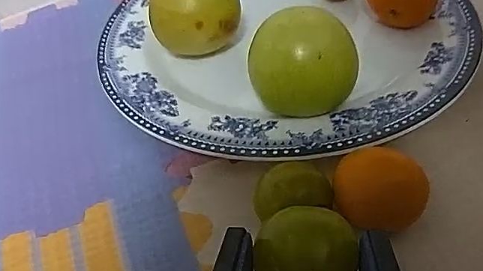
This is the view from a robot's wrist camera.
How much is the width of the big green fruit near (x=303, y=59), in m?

0.048 m

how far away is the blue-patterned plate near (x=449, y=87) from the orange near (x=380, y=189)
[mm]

77 mm

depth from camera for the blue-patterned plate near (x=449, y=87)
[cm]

20.8 cm

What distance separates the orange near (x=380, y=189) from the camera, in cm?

15.6 cm

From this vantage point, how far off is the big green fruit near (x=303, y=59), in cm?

18.9 cm

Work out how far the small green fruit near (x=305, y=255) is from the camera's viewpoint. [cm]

11.5 cm

